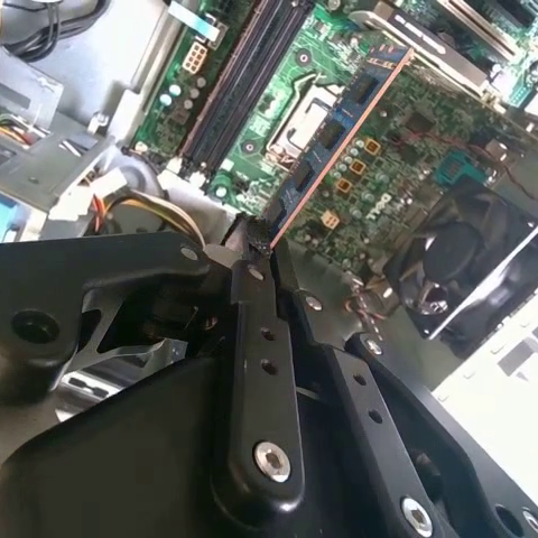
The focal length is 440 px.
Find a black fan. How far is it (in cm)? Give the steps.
Location: (479, 254)
Endpoints: (419, 329), (518, 210)
Apparent size = √((518 - 419)² + (329 - 210)²) = 155 px
Actual size ≈ 9.0 cm
Depth = focal length × actual size / apparent size = 440 × 9.0 / 155 = 25.5 cm
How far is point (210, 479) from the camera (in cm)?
6.4
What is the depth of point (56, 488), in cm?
5.3
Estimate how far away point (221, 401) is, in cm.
7.5
